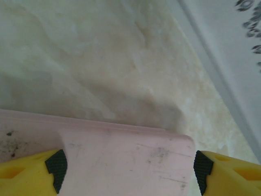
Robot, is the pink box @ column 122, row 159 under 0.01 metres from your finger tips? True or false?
false

